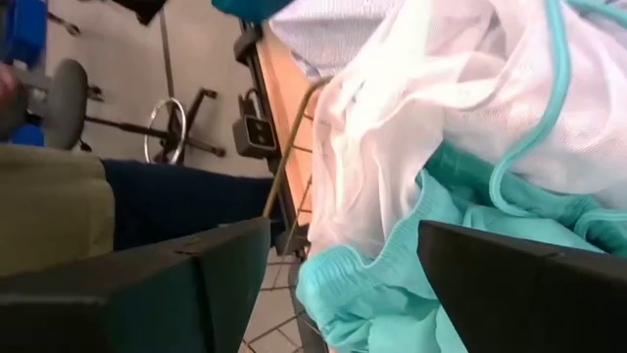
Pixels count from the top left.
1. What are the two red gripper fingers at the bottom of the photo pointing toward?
The gripper fingers are black, not red, and they point toward the pile of fabric.
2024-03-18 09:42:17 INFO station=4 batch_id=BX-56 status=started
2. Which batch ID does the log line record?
BX-56
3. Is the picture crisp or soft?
Soft and slightly blurry
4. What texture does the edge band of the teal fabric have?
Fine ribbing
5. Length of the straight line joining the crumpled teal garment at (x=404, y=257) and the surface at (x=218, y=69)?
198.7 centimetres
